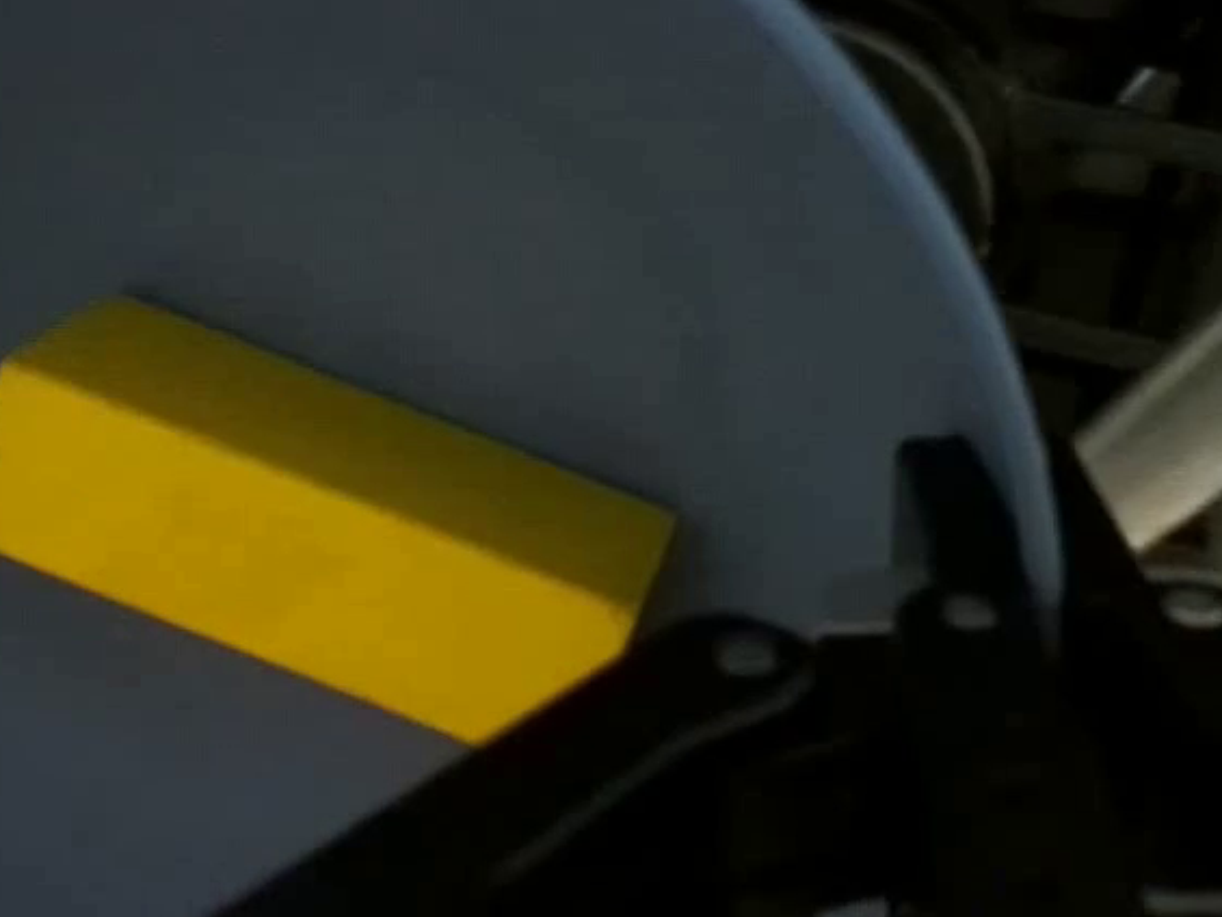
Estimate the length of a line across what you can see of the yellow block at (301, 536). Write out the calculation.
Actual size ≈ 3.8 cm
Endpoints: (253, 657), (359, 392)
Size in the image = √((359 − 253)² + (657 − 392)²) = 285 px
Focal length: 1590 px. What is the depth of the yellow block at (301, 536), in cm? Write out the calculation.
Depth = focal length × actual size ÷ size in the image = 1590 × 3.8 ÷ 285 = 21.2 cm
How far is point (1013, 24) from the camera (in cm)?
39.2
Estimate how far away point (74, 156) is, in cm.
20.3
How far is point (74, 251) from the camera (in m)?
0.214
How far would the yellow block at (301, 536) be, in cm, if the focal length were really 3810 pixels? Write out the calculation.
Depth = focal length × actual size ÷ size in the image = 3810 × 3.8 ÷ 285 = 50.8 cm
